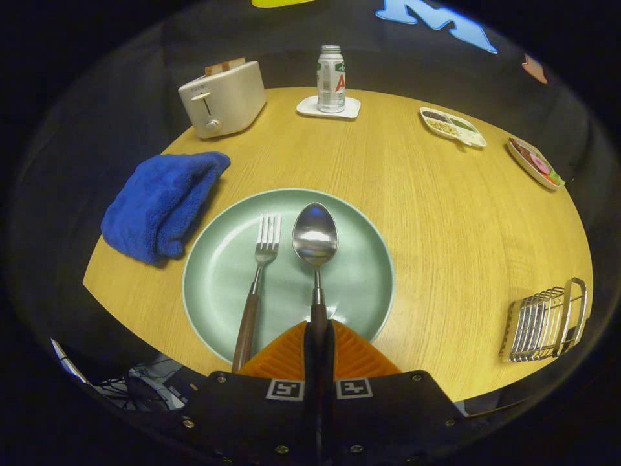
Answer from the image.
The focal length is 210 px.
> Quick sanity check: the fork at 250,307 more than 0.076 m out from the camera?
yes
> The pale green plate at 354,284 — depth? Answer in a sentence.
It's roughly 0.193 m from the lens.
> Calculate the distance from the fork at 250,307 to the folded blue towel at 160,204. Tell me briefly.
Roughly 0.155 m.
